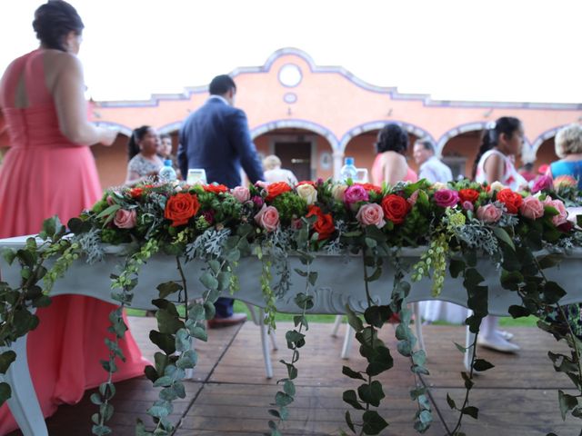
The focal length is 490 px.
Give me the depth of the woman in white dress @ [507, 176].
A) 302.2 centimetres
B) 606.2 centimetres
A) 302.2 centimetres
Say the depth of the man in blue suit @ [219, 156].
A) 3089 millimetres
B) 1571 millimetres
A) 3089 millimetres
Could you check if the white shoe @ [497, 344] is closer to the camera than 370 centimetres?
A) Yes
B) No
A) Yes
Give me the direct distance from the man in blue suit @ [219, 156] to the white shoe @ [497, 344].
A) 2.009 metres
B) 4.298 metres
A) 2.009 metres
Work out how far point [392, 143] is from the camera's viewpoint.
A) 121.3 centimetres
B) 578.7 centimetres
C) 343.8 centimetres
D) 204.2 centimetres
C) 343.8 centimetres
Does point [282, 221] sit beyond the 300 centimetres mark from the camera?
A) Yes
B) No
B) No
